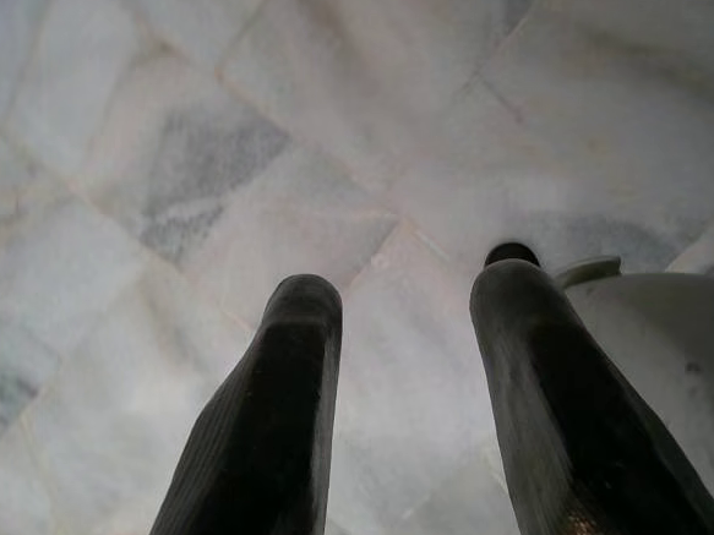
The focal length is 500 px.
**Question:** distance from camera to pixel <513, 241>? In cm, please. Digits only.
**Answer:** 60.1

**Question:** distance from camera to pixel <142, 295>? In cm, please. Digits only.
**Answer:** 71.9

**Question:** distance from camera to pixel <173, 231>? In cm, please. Digits only.
**Answer:** 69.7

**Question:** distance from camera to pixel <113, 414>? In cm, please. Digits only.
**Answer:** 75.3

**Question:** distance from camera to pixel <110, 409>? In cm, please. Digits only.
**Answer:** 75.3

**Question:** distance from camera to pixel <48, 372>? In cm, please. Digits only.
**Answer:** 77.5

**Question:** Can you estimate how far pixel <173, 231> is from pixel <48, 372>? In cm, please. Digits only.
**Answer:** 31.3

**Question:** Give me the depth of pixel <309, 97>. In cm, please. Digits only.
**Answer:** 64.5

